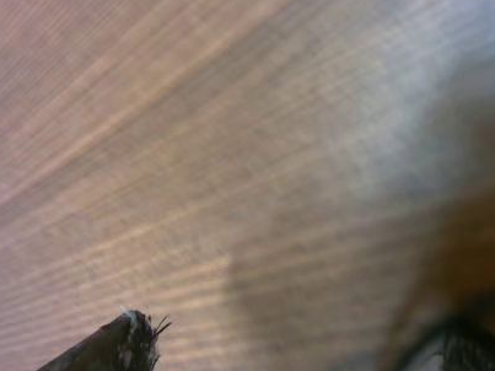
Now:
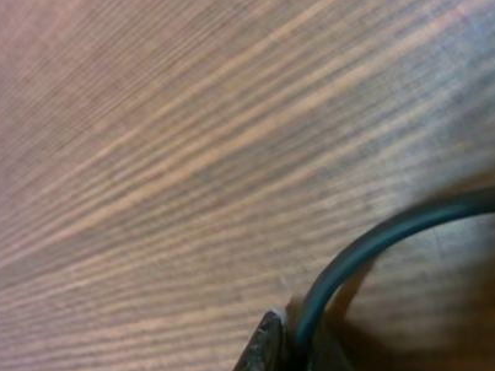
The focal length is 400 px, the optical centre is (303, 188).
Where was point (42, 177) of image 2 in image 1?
[23, 117]
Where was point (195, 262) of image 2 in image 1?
[174, 167]
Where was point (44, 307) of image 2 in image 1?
[39, 237]
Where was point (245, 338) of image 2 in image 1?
[222, 225]
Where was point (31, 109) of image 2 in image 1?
[4, 54]
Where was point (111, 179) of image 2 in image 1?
[90, 108]
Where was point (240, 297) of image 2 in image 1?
[215, 191]
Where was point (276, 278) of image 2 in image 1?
[244, 167]
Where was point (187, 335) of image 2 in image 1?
[172, 234]
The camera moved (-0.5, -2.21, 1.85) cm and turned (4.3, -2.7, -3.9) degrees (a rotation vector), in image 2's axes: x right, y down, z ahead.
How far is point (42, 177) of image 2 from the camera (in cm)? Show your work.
Same point in image 1: (23, 117)
Lens distortion: small
Corrected for the turn = (23, 117) rotated by (-4.3, 2.7, 3.9) degrees = (57, 132)
Disparity in y = 132 − 177 = -45 px
Pixels from centre = 132 − 188 = -56 px
Depth = (focal length × move down − pixels from centre × move ahead) / disparity = (400 × (-2.21) − (-56) × 1.85) / (-45) = (-884 − (-103.6)) / (-45) = -780.4 / (-45) = 17.3 cm
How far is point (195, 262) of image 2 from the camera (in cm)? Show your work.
Same point in image 1: (174, 167)
Lens distortion: small
Corrected for the turn = (174, 167) rotated by (-4.3, 2.7, 3.9) degrees = (195, 189)
Disparity in y = 189 − 262 = -73 px
Pixels from centre = 189 − 188 = 1 px
Depth = (focal length × move down − pixels from centre × move ahead) / disparity = (400 × (-2.21) − 1 × 1.85) / (-73) = (-884 − 1.85) / (-73) = -885.85 / (-73) = 12.1 cm
